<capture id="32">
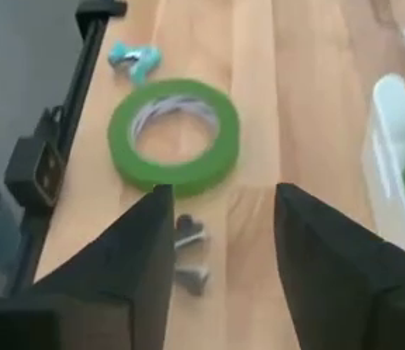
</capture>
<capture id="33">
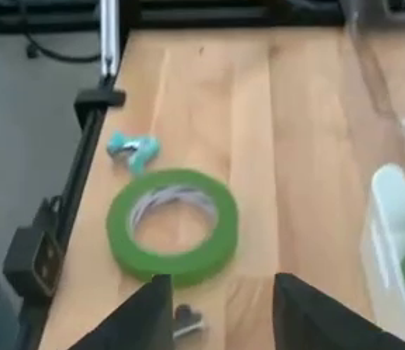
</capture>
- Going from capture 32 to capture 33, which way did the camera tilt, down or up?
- Up.
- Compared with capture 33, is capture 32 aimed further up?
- No.
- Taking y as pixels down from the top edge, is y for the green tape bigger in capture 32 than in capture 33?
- No.
